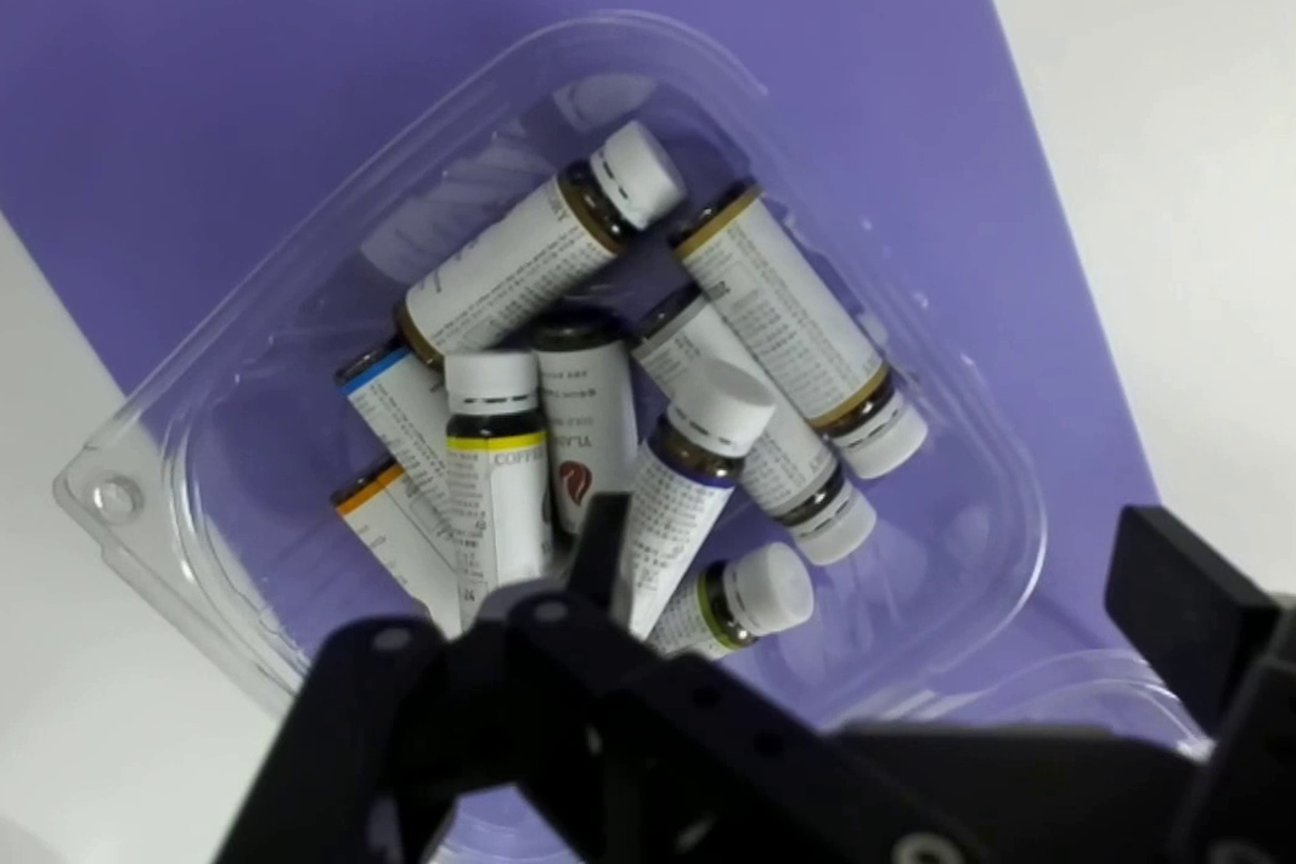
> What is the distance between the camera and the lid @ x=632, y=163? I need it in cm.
Close to 20.0 centimetres.
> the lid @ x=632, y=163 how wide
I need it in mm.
The lid @ x=632, y=163: about 21 millimetres.
